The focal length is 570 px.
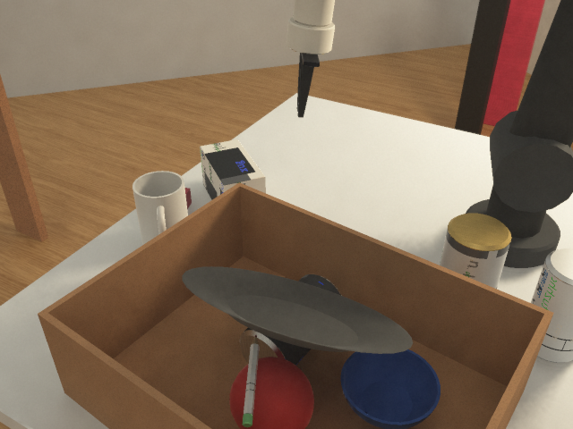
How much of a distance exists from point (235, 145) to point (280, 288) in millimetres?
361

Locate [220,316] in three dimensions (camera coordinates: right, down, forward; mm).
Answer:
(-82, 128, 707)

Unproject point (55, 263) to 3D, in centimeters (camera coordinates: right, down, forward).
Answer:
(-78.0, 16.4, 191.6)

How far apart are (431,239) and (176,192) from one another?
1.240 feet

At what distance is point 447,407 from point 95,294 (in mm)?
388

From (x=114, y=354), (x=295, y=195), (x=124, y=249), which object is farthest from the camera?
(x=295, y=195)

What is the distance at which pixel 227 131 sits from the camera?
2719 millimetres

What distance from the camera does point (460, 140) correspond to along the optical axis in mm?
1103

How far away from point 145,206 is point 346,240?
0.284m

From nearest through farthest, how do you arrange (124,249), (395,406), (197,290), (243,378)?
(197,290), (243,378), (395,406), (124,249)

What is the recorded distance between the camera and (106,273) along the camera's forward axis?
23.45 inches

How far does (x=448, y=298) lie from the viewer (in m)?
0.615

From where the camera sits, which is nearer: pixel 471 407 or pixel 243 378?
pixel 243 378

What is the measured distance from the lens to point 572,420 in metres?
0.592

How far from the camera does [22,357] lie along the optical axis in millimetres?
657

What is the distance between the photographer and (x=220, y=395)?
2.006 feet

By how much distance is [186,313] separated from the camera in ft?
2.336

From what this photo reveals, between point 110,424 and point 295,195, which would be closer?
point 110,424

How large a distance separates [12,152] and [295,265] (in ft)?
4.590

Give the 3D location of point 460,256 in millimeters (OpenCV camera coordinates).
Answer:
(206, 50, 672)

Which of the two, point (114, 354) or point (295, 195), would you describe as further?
point (295, 195)

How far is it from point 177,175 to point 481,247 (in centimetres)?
41.9

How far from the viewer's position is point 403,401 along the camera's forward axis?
0.601 meters
